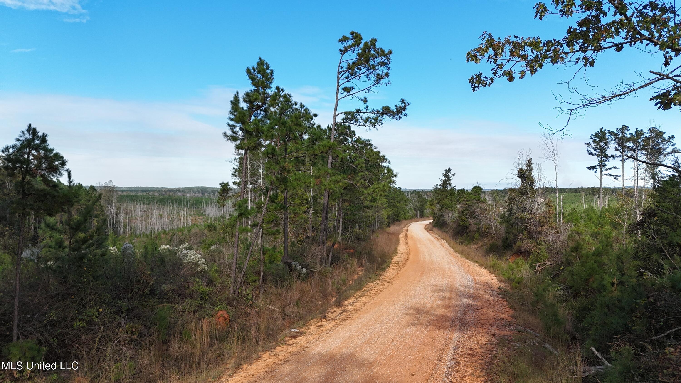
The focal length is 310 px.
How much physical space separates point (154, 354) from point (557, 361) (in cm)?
740

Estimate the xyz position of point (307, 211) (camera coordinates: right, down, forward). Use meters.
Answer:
(-2.26, 1.36, 21.06)

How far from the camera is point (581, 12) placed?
364 cm

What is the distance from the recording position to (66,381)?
512cm

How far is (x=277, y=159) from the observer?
970 cm

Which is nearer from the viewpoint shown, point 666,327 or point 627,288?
point 666,327

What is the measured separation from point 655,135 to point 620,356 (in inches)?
1111

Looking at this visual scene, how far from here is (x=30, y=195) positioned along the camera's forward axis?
17.6 ft

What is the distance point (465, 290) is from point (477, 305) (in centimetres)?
191

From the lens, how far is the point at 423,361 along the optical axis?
5746 millimetres

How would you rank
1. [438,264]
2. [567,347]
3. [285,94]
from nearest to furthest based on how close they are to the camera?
[567,347], [285,94], [438,264]

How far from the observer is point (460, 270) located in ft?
49.5

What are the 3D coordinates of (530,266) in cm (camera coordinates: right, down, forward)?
(839, 333, 1368)

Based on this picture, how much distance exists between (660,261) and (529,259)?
10.4 m

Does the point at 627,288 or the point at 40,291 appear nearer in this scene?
the point at 627,288

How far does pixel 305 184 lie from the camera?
968cm

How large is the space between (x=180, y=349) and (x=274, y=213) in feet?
15.2

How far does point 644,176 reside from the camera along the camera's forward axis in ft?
60.4

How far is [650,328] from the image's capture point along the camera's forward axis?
4.11 m

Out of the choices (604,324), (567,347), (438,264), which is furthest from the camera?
(438,264)

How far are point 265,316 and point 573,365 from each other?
21.3 ft

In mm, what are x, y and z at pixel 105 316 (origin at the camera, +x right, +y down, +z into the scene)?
(-4905, 2607, 6461)

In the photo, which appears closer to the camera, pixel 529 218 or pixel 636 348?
pixel 636 348
